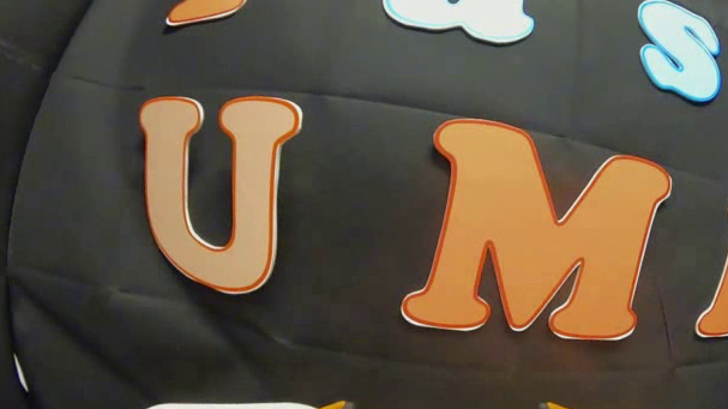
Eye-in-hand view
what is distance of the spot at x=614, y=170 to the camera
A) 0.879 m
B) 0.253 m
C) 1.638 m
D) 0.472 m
D
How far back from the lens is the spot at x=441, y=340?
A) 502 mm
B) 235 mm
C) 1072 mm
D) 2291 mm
A
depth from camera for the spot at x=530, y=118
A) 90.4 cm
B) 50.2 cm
B
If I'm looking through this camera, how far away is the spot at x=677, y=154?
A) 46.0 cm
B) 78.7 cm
A
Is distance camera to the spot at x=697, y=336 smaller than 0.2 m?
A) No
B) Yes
A
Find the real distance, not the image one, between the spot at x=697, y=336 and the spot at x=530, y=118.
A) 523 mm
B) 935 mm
A
